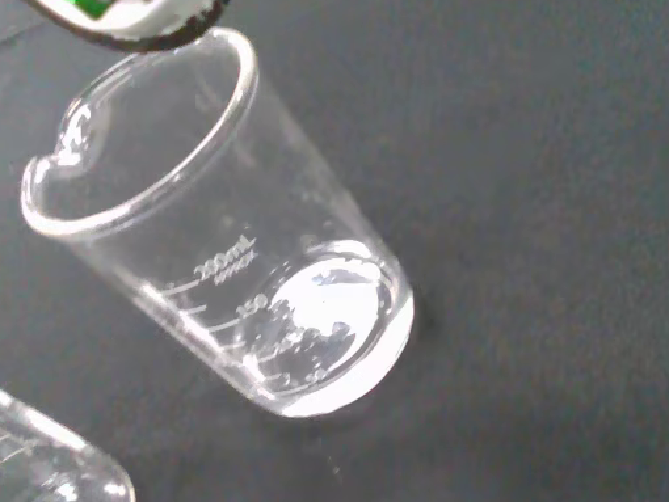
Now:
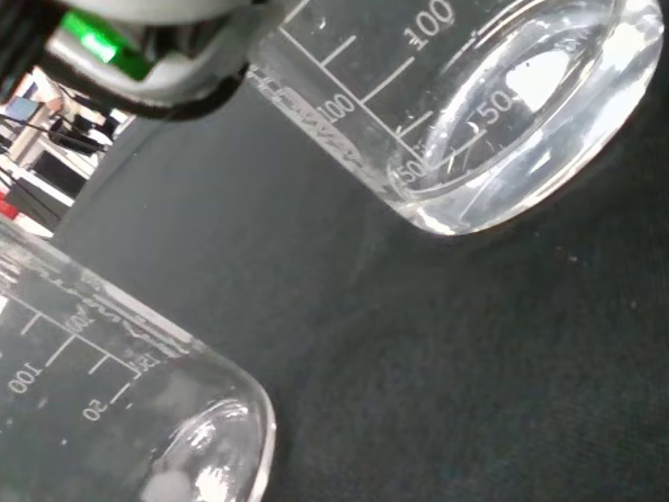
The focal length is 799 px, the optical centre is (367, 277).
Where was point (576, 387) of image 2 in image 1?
out of view
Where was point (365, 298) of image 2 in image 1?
[198, 426]
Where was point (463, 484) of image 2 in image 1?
out of view
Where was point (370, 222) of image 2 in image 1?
hidden
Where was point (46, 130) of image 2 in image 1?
out of view
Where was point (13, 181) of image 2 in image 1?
out of view
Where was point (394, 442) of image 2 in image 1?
out of view
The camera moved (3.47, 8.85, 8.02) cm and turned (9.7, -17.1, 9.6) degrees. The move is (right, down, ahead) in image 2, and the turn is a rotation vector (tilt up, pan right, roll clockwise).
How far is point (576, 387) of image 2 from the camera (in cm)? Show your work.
In image 1: out of view, so can't triangulate
Depth ≈ 10.6 cm
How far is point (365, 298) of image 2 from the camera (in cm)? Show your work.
In image 1: (198, 426)
Lens distortion: small
Without the rotation = (198, 426) rotated by (-9.7, 17.1, -9.6) degrees = (476, 576)
Disparity in y = 576 - 298 = 278 px
Pixels from centre = 576 - 277 = 299 px
Depth = (focal length * move down - pixels from centre * move ahead) / disparity = (799 * 8.85 - 299 * 8.02) / 278 = (7071.15 - 2397.98) / 278 = 4673.17 / 278 = 16.8 cm
